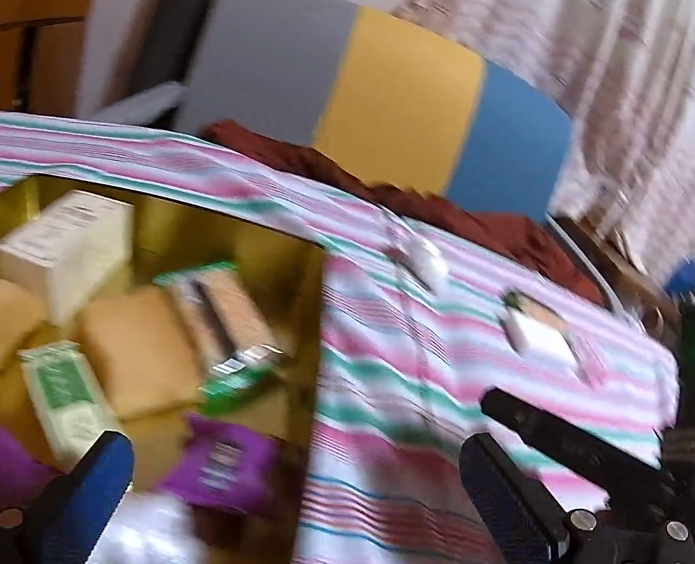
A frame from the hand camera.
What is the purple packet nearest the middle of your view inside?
The gold-coloured container

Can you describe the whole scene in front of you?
An open gold-coloured container filled with assorted small items sits on a surface covered by a striped cloth, with a few more small items lying to its right. Behind it are a crumpled reddish-brown cloth, a backrest-like panel in grey, yellow and blue, and a light patterned curtain. The view is somewhat blurry, and parts of a dark gripper show along the bottom.

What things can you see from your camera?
I can see a gold-coloured container holding small packages and tan blocks, a striped cloth, a reddish-brown cloth, a panel in grey, yellow and blue, a patterned curtain and a few small items on the striped cloth.

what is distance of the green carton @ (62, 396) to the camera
About 0.137 m.

